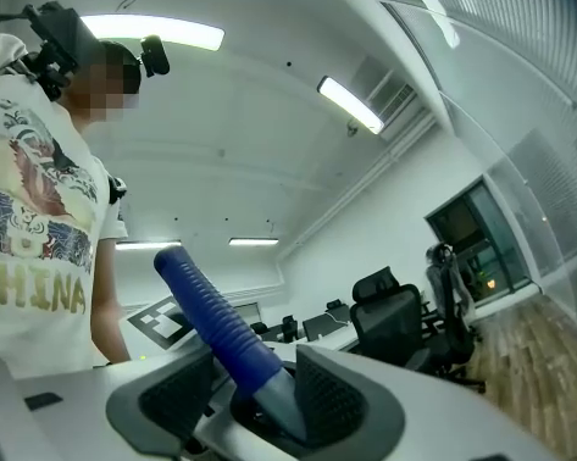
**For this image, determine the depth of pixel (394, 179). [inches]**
Pixel (394, 179) sits about 134.2 inches away.

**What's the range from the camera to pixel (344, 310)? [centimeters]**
It's 232.7 centimeters away.

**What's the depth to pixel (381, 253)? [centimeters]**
Roughly 359.1 centimeters.

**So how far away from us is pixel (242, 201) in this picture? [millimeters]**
Pixel (242, 201) sits about 3797 millimeters away.

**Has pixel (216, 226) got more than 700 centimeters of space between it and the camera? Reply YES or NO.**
NO

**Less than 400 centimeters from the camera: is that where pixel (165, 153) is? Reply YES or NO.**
YES

